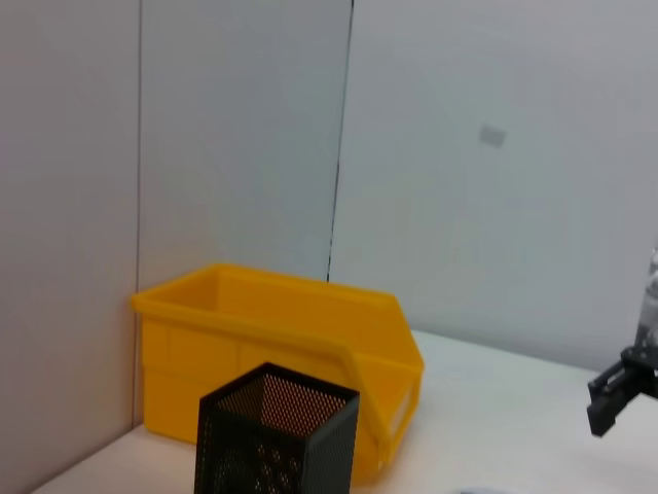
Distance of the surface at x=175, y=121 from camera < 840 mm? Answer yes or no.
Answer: Yes
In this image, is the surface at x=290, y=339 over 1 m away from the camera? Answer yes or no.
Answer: No
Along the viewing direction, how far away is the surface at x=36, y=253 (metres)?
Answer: Roughly 0.422 m from the viewpoint.
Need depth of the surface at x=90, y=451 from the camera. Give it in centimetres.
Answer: 49.9 cm.
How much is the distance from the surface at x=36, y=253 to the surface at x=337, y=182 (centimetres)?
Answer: Approximately 49.9 cm.
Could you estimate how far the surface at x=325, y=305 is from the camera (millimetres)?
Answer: The camera is 582 mm from the surface at x=325, y=305.
